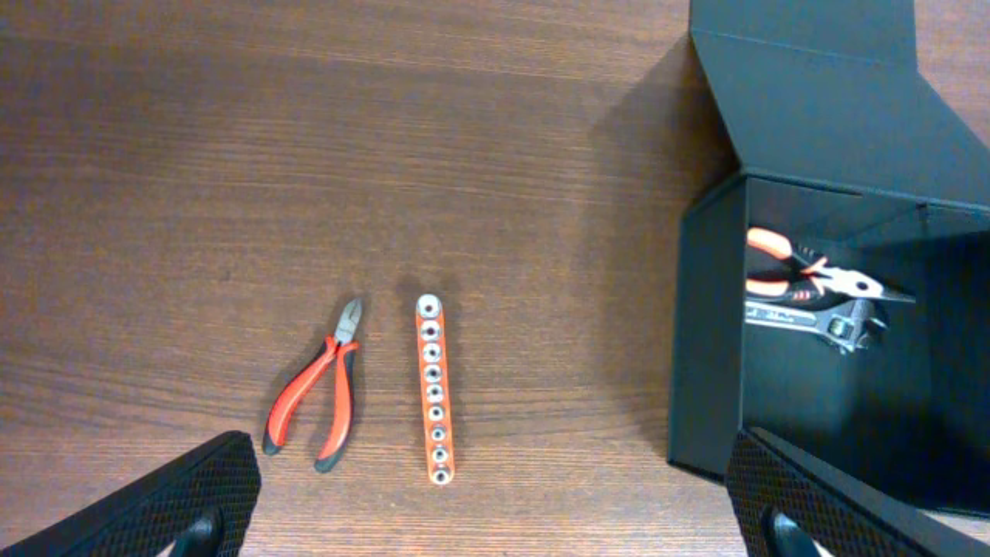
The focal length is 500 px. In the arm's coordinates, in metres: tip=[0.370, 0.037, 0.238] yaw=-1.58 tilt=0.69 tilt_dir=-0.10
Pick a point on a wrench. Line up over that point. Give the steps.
Wrench: at (846, 324)
Spot straight below the gripper: (467, 415)
Error right in the picture ≈ 0.273 m
Error up in the picture ≈ 0.066 m
Picture right, in the arm's axes = (cos(yaw), sin(yaw)) = (cos(-1.58), sin(-1.58)) = (-0.009, -1.000)
Picture up, in the arm's axes = (-sin(yaw), cos(yaw)) = (1.000, -0.009)
Move = error right · picture right + error up · picture up = 0.273 · (-0.009, -1.000) + 0.066 · (1.000, -0.009) = (0.064, -0.274) m
New position = tip + move = (0.370, 0.037) + (0.064, -0.274) = (0.434, -0.237) m
Length of the move = √(0.064² + (-0.274)²) = 0.281 m
Lined up before moving (within 0.02 m)? 0.281 ≥ 0.02, so no
